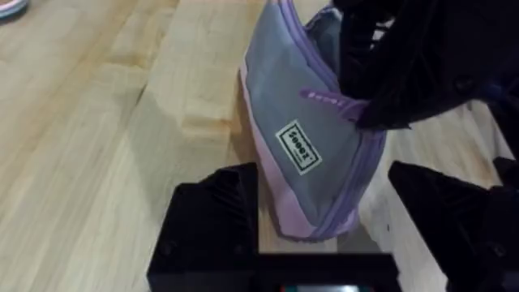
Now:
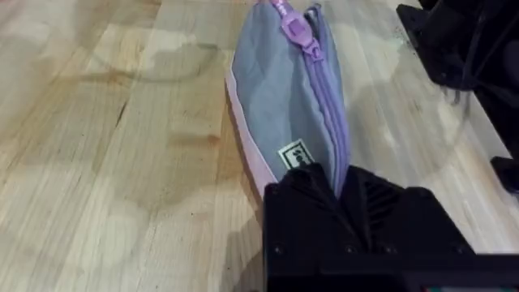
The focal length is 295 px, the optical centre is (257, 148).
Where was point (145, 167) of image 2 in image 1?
[161, 144]
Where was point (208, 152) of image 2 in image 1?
[219, 134]
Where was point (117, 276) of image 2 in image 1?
[130, 239]
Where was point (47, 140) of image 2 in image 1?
[73, 114]
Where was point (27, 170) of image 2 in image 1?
[54, 139]
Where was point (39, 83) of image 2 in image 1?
[67, 61]
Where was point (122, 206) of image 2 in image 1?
[138, 177]
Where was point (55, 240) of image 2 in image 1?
[77, 202]
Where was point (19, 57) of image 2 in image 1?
[50, 37]
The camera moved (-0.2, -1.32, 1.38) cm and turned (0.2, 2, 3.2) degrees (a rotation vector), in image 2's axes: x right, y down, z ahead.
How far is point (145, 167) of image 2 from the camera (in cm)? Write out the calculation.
Match in image 1: (161, 144)
Lens distortion: small
With the camera's turn undone = (161, 144) rotated by (-0.2, -2, -3.2) degrees = (149, 151)
Parallax in y = 151 - 167 = -16 px
Pixels from centre = 151 - 148 = 3 px
Depth = (focal length * move down - pixels from centre * move ahead) / parallax = (295 * (-1.32) - 3 * 1.38) / (-16) = (-389.4 - 4.14) / (-16) = -393.54 / (-16) = 24.6 cm
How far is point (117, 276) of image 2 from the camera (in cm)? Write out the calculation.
Match in image 1: (130, 239)
Lens distortion: small
With the camera's turn undone = (130, 239) rotated by (-0.2, -2, -3.2) degrees = (123, 249)
Parallax in y = 249 - 276 = -27 px
Pixels from centre = 249 - 148 = 101 px
Depth = (focal length * move down - pixels from centre * move ahead) / parallax = (295 * (-1.32) - 101 * 1.38) / (-27) = (-389.4 - 139.38) / (-27) = -528.78 / (-27) = 19.6 cm
